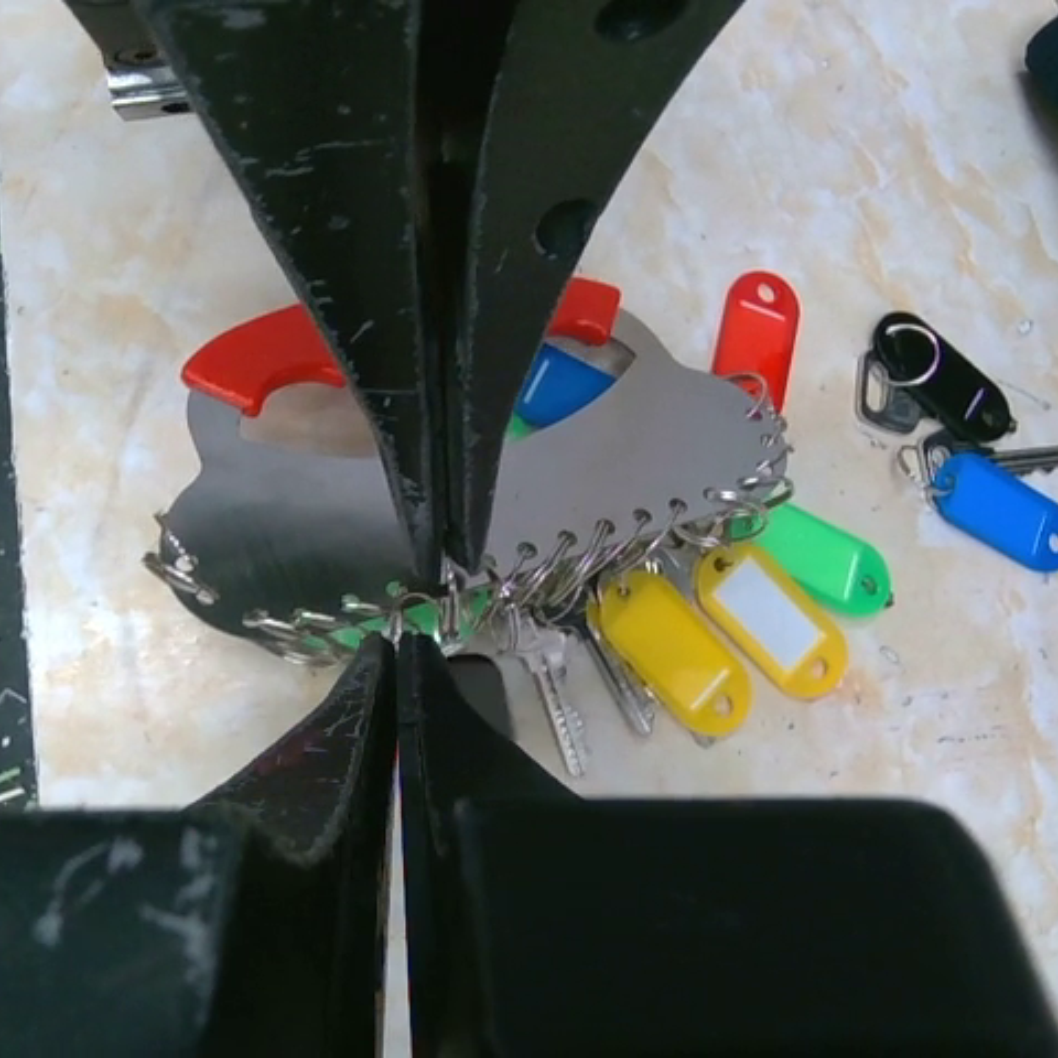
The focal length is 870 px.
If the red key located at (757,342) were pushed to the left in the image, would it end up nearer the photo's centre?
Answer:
Yes.
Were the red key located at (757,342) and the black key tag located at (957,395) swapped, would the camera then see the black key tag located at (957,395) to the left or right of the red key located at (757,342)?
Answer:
Left.
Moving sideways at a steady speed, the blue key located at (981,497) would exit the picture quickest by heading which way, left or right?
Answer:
Right.
